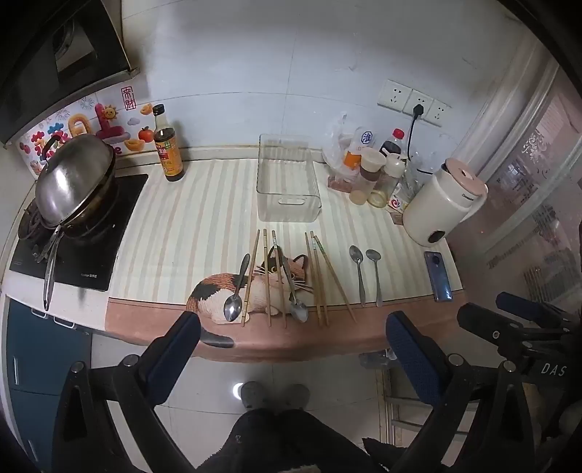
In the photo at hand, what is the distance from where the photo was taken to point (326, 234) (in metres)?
0.572

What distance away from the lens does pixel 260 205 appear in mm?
504

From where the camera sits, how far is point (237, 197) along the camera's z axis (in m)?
0.594

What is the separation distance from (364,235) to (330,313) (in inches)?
9.55

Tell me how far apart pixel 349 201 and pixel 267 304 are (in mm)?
389

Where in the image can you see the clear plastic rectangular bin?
(287, 178)

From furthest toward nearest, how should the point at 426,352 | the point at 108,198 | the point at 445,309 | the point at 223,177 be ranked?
the point at 223,177 > the point at 445,309 > the point at 108,198 > the point at 426,352

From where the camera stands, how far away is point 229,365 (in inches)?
41.01

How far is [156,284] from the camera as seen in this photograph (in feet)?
1.442

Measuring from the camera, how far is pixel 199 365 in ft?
3.329

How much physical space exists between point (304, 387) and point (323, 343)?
79.8 centimetres

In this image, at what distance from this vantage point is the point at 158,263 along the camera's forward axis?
18.32 inches

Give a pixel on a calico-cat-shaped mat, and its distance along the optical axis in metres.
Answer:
(233,287), 0.468 metres

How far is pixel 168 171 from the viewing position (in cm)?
55.8

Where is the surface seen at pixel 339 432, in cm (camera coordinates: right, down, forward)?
(26.2, 103.0, 91.1)

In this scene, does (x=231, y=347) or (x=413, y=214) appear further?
(x=413, y=214)

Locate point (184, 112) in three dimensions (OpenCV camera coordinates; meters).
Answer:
(-0.316, -0.393, 0.508)

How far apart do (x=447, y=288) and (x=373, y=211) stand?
32.9 centimetres

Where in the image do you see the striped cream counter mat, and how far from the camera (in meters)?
[204, 218], 0.547 meters

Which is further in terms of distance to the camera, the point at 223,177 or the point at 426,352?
the point at 223,177
